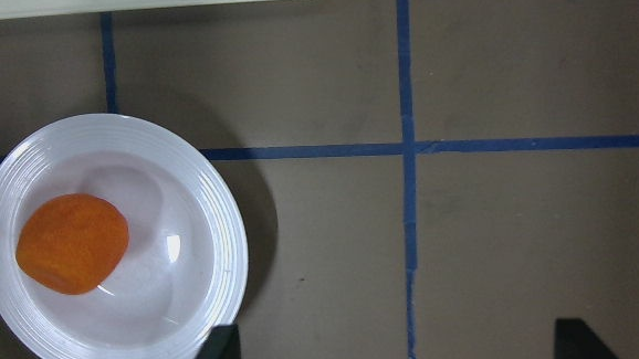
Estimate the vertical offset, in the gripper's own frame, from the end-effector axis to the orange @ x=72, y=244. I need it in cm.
Move the gripper 3.7 cm down.
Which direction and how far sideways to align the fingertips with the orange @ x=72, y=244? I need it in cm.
Roughly 22.1 cm to the left.
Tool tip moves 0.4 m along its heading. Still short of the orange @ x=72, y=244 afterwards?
No.
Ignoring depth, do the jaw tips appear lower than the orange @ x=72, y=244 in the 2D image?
Yes.
